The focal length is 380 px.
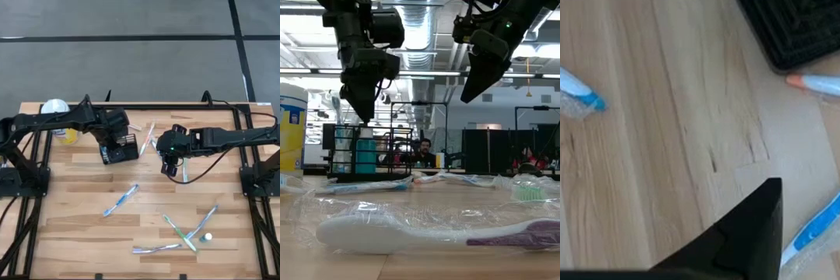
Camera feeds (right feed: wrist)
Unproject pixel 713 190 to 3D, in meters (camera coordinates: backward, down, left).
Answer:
(-0.254, 0.033, -0.009)

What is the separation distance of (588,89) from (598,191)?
2.58 inches

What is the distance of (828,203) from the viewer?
0.245 metres

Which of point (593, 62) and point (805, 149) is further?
point (593, 62)

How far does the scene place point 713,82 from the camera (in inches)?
10.59

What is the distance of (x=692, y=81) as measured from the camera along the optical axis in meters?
0.270

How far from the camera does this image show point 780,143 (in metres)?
0.257

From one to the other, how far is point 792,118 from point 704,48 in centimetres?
8.0

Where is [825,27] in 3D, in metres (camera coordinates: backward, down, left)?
(-0.259, -0.081, -0.089)

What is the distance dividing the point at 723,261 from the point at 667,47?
9.10 inches

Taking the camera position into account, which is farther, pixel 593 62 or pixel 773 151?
pixel 593 62

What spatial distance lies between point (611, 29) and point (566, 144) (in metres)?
0.084

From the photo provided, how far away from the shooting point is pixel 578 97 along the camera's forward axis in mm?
264

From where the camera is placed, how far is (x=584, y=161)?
10.38 inches

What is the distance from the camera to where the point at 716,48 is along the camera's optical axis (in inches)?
10.80

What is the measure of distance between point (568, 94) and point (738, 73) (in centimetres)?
11.0

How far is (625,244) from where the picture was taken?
25.1cm

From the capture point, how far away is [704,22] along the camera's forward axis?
279mm

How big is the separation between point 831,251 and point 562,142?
18.6cm

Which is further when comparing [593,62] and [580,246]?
[593,62]

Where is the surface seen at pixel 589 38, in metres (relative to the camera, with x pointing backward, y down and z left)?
(-0.281, -0.070, 0.072)
